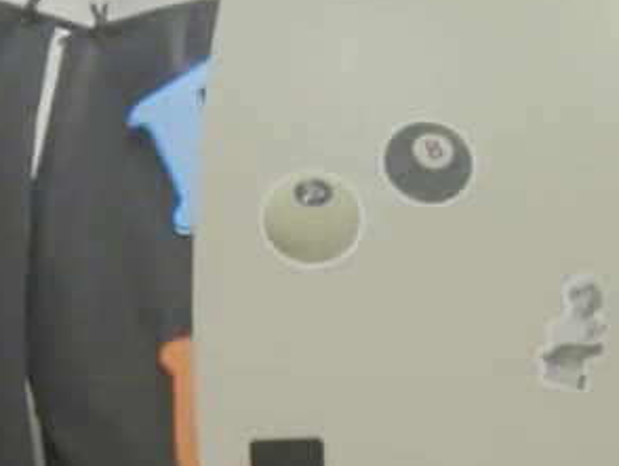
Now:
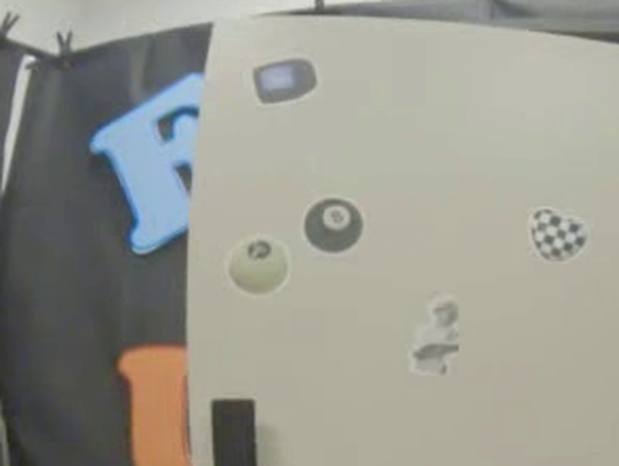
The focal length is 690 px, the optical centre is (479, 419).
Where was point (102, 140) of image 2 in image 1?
[141, 113]
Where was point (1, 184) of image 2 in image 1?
[32, 163]
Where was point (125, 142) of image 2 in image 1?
[166, 114]
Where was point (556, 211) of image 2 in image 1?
out of view
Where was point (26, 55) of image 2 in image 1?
[58, 28]
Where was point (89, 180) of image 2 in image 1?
[127, 156]
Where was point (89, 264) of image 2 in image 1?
[128, 246]
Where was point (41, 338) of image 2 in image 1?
[76, 327]
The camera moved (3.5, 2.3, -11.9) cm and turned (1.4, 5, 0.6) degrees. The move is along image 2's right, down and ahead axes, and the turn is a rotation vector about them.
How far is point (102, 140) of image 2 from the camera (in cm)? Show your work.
Match in image 1: (141, 113)
Lens distortion: too large to triangulate
Estimated depth ~ 105.4 cm
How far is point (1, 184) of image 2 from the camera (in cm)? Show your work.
Match in image 1: (32, 163)
Lens distortion: too large to triangulate
Estimated depth ~ 100.1 cm
